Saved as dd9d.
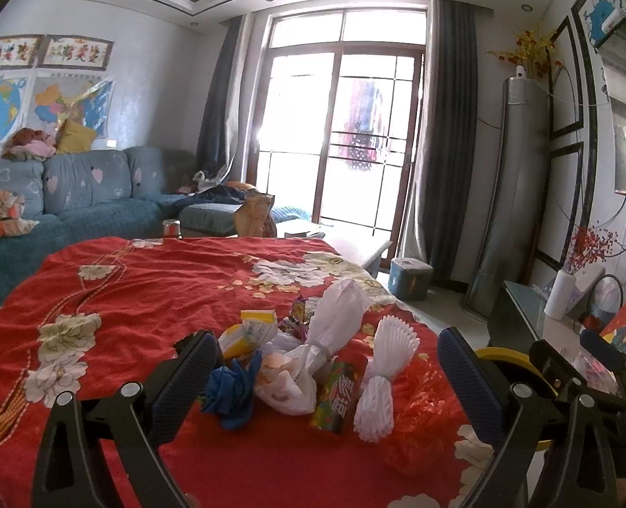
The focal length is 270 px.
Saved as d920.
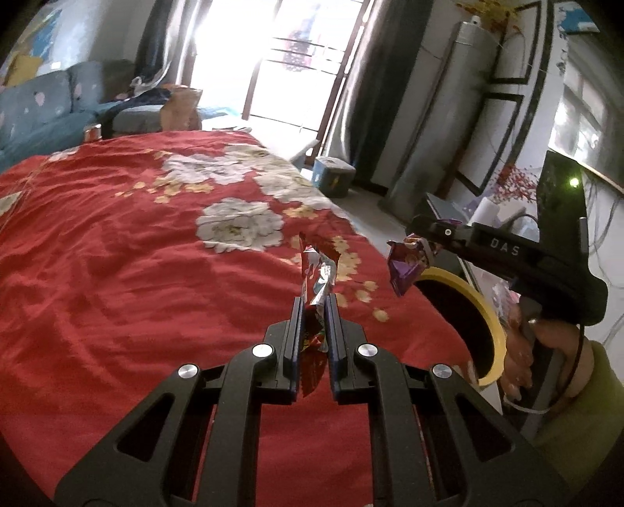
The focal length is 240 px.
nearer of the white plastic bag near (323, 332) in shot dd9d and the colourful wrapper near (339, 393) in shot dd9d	colourful wrapper
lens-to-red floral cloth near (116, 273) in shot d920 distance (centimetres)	17.6
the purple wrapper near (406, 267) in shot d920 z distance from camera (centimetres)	19.4
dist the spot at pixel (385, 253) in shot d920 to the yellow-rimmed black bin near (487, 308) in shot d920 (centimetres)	102.8
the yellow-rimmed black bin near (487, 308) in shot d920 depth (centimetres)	40.4
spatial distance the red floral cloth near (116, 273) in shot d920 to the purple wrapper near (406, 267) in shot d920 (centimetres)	27.2
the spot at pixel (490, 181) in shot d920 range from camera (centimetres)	115.7
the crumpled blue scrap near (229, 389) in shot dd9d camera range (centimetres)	20.3
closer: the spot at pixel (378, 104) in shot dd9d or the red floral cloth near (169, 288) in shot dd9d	red floral cloth near (169, 288) in shot dd9d
